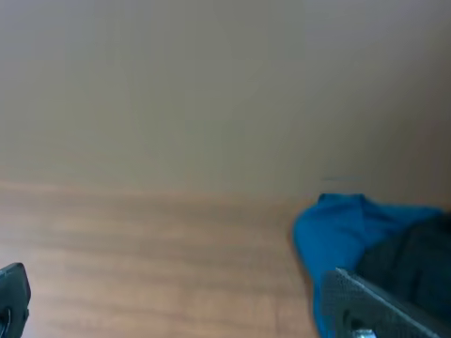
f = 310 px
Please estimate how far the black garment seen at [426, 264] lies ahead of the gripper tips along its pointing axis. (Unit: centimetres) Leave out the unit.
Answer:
17.7
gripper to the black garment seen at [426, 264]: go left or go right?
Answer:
right
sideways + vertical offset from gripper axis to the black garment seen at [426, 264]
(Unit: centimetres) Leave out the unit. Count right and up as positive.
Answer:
25.6, -15.3
